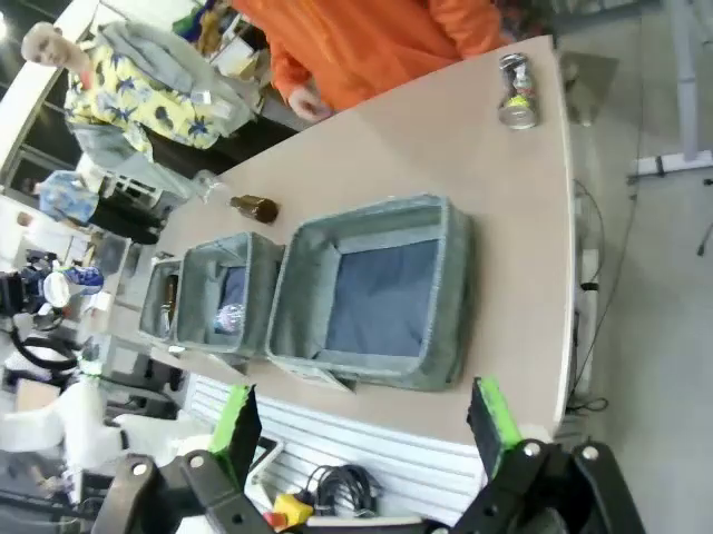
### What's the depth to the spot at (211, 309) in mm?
896

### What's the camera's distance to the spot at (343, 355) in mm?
580

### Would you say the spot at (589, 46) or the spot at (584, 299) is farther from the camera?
spot at (589, 46)

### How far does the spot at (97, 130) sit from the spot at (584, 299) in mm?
1761

